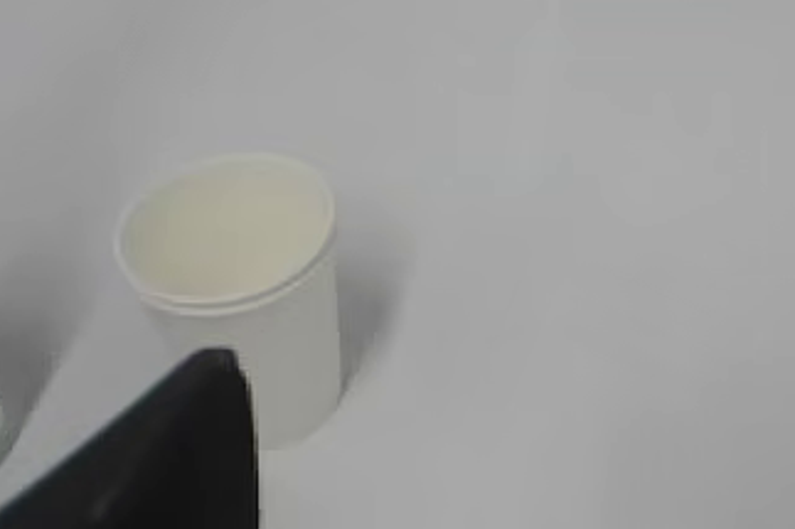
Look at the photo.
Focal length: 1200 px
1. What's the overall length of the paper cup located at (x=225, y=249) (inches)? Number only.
4.0
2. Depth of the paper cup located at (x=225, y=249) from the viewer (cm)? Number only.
45.3
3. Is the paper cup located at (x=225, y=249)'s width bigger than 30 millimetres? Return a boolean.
True
